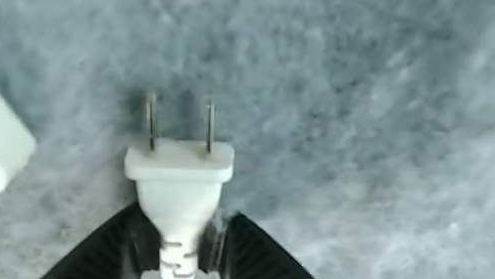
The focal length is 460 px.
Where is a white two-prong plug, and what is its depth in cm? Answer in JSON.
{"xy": [179, 176], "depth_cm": 10.2}
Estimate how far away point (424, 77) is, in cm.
10.8
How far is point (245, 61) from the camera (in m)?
0.104
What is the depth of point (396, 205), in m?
0.123
